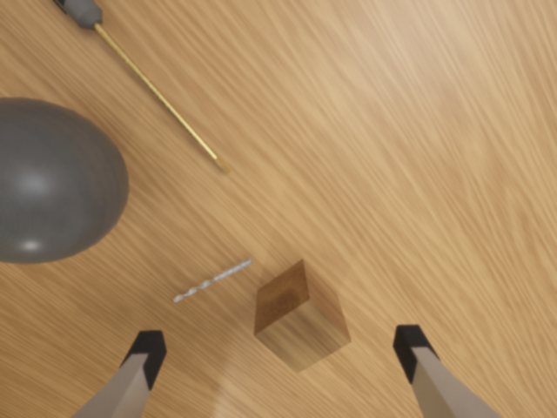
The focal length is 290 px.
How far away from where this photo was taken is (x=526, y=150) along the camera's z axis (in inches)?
5.93

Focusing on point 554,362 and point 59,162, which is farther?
point 554,362

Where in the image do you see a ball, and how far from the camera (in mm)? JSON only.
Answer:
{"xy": [56, 182], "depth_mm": 96}

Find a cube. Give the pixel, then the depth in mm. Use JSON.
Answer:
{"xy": [299, 318], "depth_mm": 144}

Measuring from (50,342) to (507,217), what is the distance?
30.5 cm

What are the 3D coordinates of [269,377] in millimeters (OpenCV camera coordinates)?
(-7, 126, 213)

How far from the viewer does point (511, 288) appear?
0.185 m

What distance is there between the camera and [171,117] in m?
0.142

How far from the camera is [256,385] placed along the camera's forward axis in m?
0.216

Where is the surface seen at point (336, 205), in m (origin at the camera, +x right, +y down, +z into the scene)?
(0.033, -0.002, 0.161)

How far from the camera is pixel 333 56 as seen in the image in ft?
0.434

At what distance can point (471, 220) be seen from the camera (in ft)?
0.544

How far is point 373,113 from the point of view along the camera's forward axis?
142mm

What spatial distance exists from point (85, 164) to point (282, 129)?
0.086 metres

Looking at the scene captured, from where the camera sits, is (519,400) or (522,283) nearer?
(522,283)

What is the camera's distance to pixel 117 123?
5.60 inches

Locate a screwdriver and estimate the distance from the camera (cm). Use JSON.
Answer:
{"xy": [94, 20], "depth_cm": 11.8}

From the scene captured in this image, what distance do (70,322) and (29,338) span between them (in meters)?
0.034

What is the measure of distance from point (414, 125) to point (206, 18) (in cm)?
11.1

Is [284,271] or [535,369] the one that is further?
[535,369]
